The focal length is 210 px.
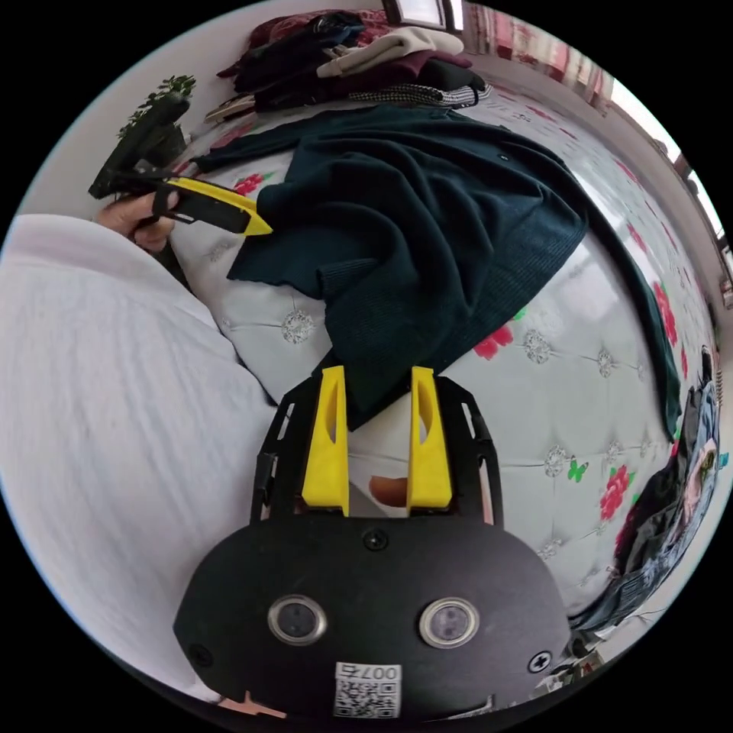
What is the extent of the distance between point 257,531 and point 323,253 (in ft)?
0.661

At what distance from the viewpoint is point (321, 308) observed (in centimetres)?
17.5

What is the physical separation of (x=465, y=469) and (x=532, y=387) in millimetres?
132

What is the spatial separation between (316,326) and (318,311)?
0.013 m

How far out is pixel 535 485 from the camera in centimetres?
13.7

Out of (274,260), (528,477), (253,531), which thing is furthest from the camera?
(274,260)

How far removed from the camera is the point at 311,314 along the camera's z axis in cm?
17.7

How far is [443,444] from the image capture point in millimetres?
74

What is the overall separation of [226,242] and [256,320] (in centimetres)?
13.3

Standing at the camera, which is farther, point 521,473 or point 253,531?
point 521,473

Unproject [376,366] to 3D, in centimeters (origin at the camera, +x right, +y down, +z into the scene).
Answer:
(0.5, -0.5, 14.8)

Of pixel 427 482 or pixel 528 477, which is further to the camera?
pixel 528 477

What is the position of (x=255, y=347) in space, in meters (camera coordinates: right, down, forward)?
(-0.108, -0.025, 0.187)

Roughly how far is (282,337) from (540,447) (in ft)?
0.803

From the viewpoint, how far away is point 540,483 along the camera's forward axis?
136mm

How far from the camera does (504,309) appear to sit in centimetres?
15.3

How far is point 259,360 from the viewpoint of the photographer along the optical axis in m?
0.186

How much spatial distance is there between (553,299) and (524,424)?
120 millimetres

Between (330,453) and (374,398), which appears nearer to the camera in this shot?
(330,453)

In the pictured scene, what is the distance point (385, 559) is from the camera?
0.040 metres

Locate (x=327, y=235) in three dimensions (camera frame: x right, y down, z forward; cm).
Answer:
(-3.9, -13.1, 17.6)

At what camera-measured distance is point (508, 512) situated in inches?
5.43

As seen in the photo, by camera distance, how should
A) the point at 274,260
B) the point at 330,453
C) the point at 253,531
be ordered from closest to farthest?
the point at 253,531 < the point at 330,453 < the point at 274,260
